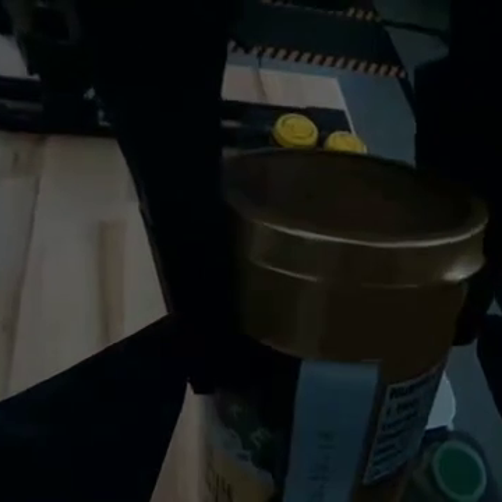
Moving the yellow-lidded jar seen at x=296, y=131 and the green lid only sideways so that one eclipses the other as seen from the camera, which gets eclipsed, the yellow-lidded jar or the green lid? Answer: the yellow-lidded jar
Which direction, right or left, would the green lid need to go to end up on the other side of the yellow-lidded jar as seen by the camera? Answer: left
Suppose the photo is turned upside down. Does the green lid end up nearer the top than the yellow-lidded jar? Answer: yes
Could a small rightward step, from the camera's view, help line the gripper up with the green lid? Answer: yes
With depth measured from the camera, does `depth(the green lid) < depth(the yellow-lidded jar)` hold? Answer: yes
